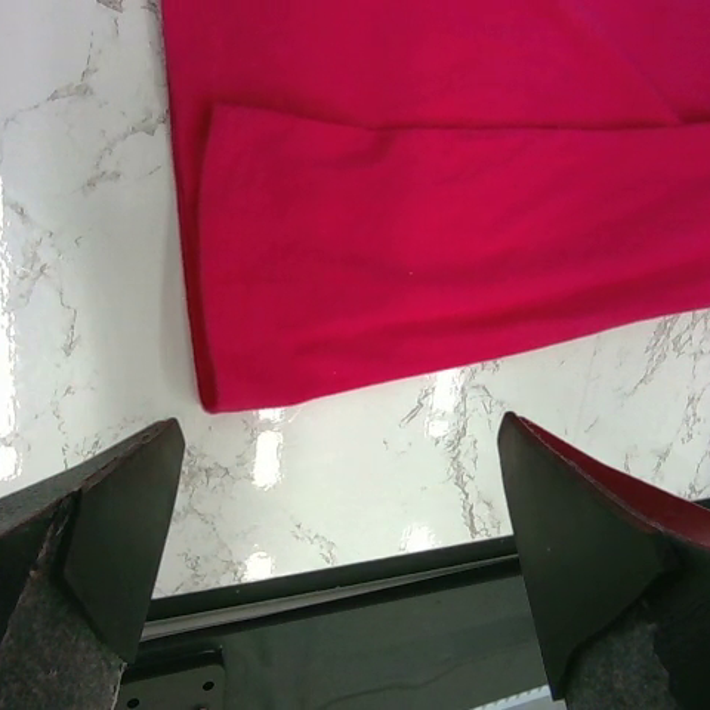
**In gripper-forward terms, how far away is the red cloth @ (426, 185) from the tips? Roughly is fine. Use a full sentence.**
For the fingertips to be even with the red cloth @ (426, 185), the arm must advance 17 cm.

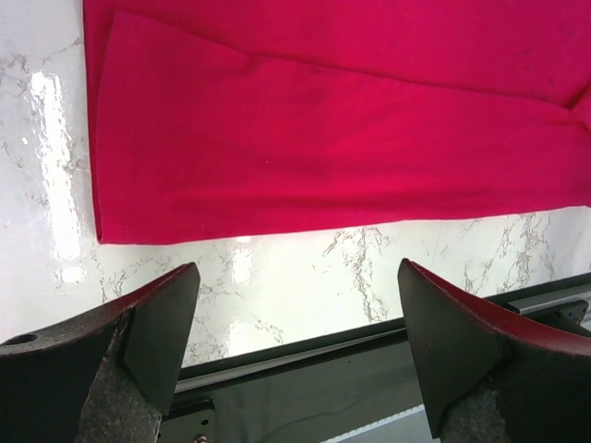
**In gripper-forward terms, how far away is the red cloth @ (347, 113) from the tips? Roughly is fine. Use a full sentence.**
For the fingertips to be even with the red cloth @ (347, 113), the arm must advance 17 cm.

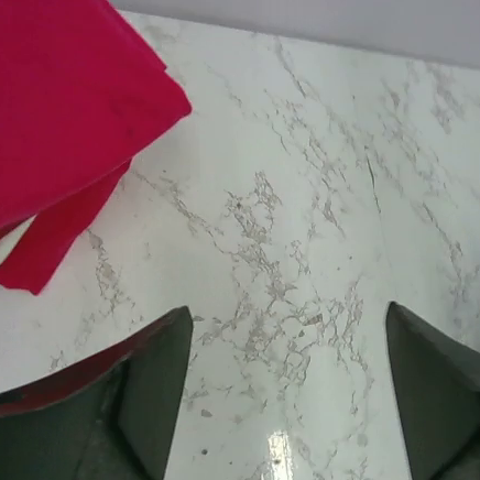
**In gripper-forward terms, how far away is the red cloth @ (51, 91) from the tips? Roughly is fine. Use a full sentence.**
For the fingertips to be even with the red cloth @ (51, 91), the arm must advance 19 cm.

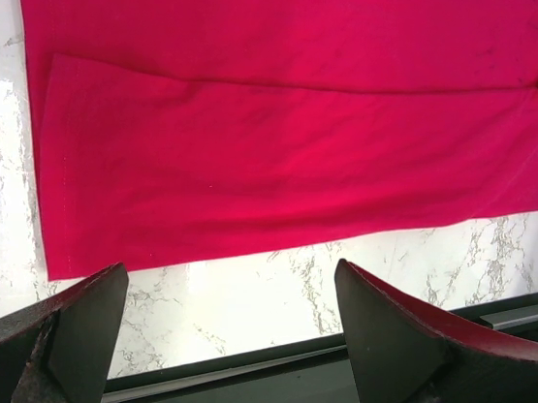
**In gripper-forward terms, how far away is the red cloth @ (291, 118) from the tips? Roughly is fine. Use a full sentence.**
For the fingertips to be even with the red cloth @ (291, 118), the arm must advance 16 cm.

